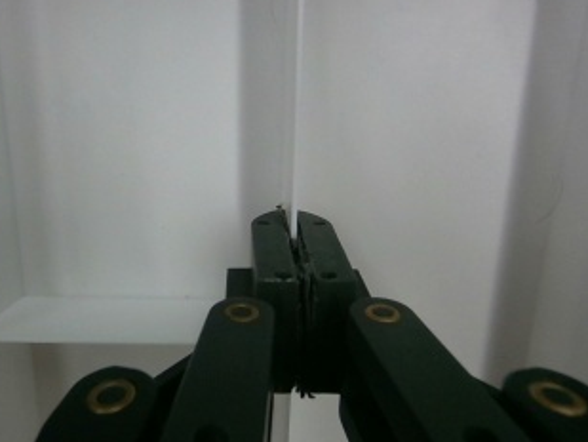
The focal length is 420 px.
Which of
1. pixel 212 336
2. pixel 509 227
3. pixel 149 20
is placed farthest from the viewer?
pixel 509 227

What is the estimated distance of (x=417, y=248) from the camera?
19.1 cm

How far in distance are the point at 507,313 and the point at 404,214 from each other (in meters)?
0.068

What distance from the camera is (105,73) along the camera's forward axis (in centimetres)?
16.6

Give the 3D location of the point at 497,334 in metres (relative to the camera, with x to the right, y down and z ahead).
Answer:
(0.094, 0.053, 0.202)

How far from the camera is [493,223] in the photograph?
19.3 centimetres

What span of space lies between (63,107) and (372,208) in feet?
0.457

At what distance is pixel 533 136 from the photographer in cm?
18.9

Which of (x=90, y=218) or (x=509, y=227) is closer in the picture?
(x=90, y=218)

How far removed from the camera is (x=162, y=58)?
168mm

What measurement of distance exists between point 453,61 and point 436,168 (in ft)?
0.148

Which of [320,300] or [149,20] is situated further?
[149,20]

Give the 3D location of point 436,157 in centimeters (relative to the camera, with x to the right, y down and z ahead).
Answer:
(6.1, -2.8, 18.6)

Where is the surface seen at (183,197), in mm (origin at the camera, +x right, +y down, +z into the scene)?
(-49, -10, 178)

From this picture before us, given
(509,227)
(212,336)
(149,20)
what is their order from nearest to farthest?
(212,336), (149,20), (509,227)

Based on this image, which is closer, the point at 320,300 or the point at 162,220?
the point at 320,300

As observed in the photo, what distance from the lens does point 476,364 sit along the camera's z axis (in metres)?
0.203

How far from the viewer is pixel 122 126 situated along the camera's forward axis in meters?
0.170

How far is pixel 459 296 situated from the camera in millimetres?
197

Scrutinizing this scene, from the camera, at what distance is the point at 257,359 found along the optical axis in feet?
0.207

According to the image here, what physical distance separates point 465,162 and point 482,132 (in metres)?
0.015

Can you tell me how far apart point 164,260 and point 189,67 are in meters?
0.084

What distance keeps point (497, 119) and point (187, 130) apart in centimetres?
13.3
